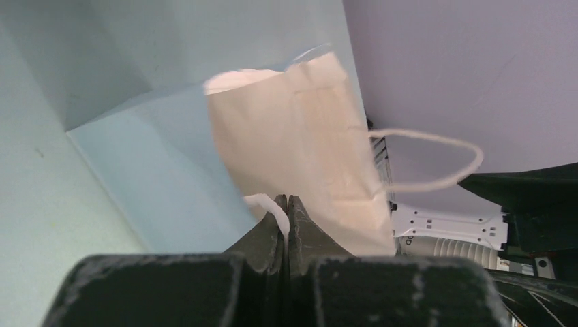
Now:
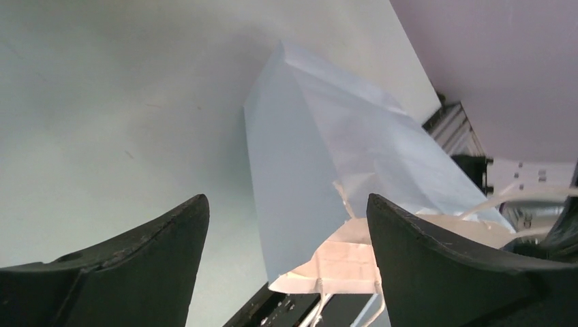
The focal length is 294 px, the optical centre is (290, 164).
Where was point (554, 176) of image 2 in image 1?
[437, 224]
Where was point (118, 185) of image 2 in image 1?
[20, 187]
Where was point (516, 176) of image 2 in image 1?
[411, 222]
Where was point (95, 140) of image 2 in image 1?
out of view
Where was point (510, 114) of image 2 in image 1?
[418, 154]
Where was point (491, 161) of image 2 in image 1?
[395, 206]
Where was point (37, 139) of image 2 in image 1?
out of view
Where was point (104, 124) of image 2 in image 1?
[9, 111]
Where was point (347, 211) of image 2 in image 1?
moved
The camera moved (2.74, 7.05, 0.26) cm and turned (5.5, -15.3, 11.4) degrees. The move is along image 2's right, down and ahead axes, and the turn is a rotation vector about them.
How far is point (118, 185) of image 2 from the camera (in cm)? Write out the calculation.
Same point in image 1: (20, 187)
Lens distortion: small
Corrected for the turn = (20, 187) rotated by (-5.5, 15.3, -11.4) degrees = (145, 247)
Disparity in y = 247 - 185 = 62 px
Pixels from centre = 247 - 164 = 83 px
Depth = (focal length * move down - pixels from centre * move ahead) / disparity = (294 * 7.05 - 83 * 0.26) / 62 = (2072.7 - 21.58) / 62 = 2051.12 / 62 = 33.1 cm
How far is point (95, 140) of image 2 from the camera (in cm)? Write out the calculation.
Same point in image 1: out of view, so can't triangulate
Depth ~ 32.2 cm
